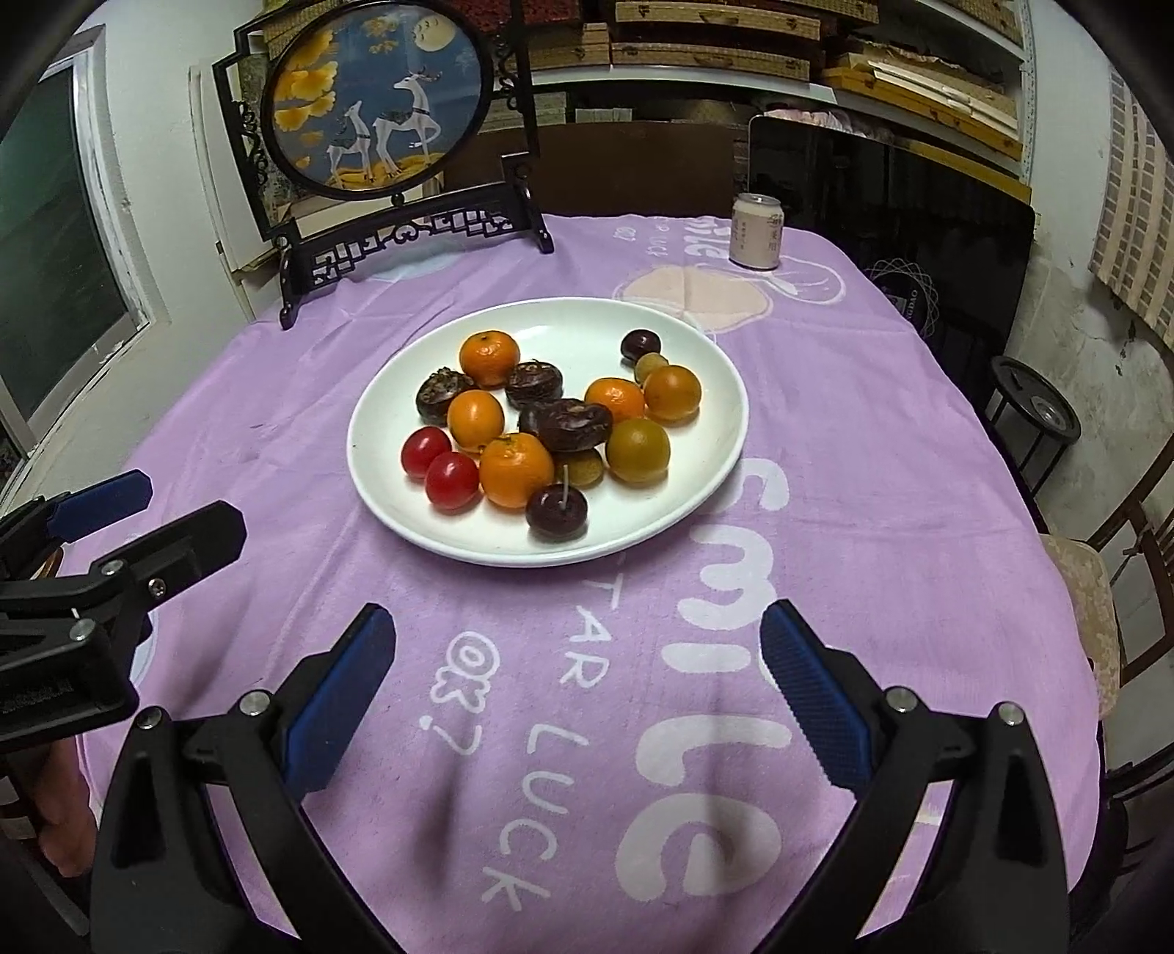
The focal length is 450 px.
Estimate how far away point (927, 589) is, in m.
0.191
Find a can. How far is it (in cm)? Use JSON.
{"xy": [756, 230], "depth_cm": 44.8}
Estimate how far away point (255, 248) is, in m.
1.109
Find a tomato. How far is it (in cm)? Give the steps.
Position in the image: (425, 445)
Opposite edges: (404, 470), (442, 430)
Apparent size = √((442 - 404)² + (470 - 430)²) = 55 px
Real size ≈ 3.3 cm
Distance from the camera = focal length × real size / apparent size = 450 × 3.3 / 55 = 27.0 cm
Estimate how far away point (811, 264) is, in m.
0.487
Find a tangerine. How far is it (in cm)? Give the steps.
Position in the image: (515, 461)
Opposite edges: (485, 494), (541, 443)
Apparent size = √((541 - 485)² + (494 - 443)²) = 76 px
Real size ≈ 4.0 cm
Distance from the camera = focal length × real size / apparent size = 450 × 4.0 / 76 = 23.7 cm
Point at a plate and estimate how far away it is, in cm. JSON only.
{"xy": [577, 336], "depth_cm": 35.9}
